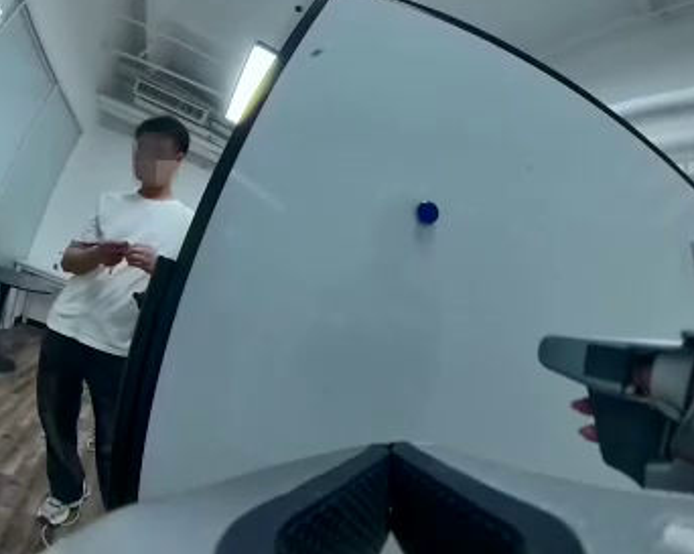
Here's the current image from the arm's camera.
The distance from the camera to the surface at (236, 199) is 37.0 centimetres.
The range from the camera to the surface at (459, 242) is 39.7 centimetres.
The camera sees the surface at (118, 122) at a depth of 307.4 centimetres.
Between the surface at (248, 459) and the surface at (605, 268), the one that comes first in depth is the surface at (248, 459).
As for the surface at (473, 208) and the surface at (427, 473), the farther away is the surface at (473, 208).
